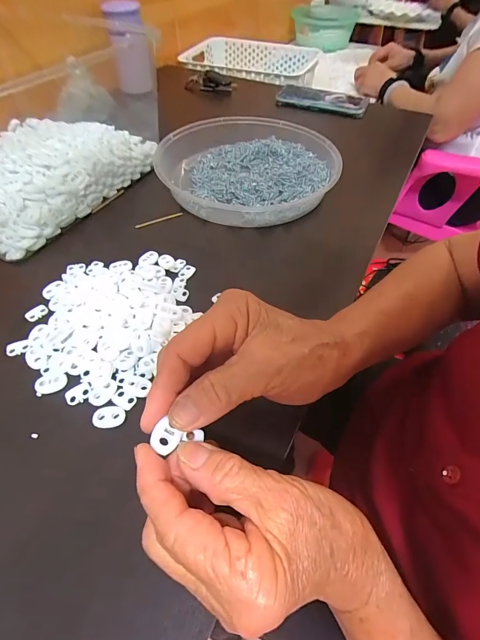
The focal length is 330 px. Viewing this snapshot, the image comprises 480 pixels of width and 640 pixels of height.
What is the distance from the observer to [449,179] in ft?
2.639

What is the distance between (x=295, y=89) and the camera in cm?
63.5

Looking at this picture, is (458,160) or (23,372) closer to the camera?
(23,372)

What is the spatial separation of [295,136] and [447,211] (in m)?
0.642

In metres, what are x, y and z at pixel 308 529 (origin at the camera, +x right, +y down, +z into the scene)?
(0.031, 0.094, 0.146)

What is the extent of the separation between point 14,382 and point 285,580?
245mm

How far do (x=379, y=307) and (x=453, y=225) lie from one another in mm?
935

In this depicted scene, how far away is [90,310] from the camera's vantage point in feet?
0.976

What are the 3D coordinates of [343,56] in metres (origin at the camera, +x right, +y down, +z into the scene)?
(0.364, -0.925, 1.170)

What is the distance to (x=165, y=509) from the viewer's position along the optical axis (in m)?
0.144

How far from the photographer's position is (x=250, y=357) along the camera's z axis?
168mm

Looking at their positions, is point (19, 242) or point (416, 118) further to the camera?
point (416, 118)

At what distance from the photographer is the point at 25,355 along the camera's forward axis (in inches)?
11.03

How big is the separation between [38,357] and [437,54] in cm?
131.6

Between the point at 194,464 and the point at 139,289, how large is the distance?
18.9 centimetres

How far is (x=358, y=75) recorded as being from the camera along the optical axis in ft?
3.060

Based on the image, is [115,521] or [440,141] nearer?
[115,521]

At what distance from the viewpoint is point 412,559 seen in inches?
8.79

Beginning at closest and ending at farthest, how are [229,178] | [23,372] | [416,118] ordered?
[23,372] → [229,178] → [416,118]

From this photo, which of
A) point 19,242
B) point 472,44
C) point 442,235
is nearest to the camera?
point 19,242

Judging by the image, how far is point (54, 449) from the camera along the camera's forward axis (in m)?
0.235

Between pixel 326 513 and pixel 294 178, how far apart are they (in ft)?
1.297

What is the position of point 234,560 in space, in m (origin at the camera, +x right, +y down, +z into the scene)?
(-0.002, 0.096, 0.130)
